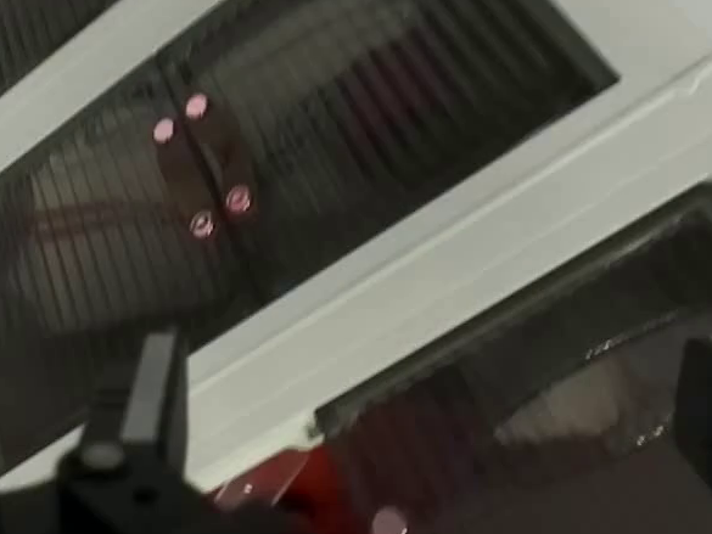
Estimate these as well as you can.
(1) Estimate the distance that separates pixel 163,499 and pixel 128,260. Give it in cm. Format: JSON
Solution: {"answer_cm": 41.9}
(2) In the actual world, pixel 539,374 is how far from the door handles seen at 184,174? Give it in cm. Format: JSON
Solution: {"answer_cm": 23.3}
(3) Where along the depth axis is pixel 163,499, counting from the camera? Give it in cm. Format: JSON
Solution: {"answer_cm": 10.6}
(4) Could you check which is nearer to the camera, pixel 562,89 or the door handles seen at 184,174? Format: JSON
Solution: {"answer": "pixel 562,89"}
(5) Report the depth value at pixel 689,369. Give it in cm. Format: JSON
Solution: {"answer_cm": 16.3}
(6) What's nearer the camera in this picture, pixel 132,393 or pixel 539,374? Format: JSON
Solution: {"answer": "pixel 132,393"}
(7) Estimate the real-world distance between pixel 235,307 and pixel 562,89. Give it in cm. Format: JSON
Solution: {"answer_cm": 19.6}
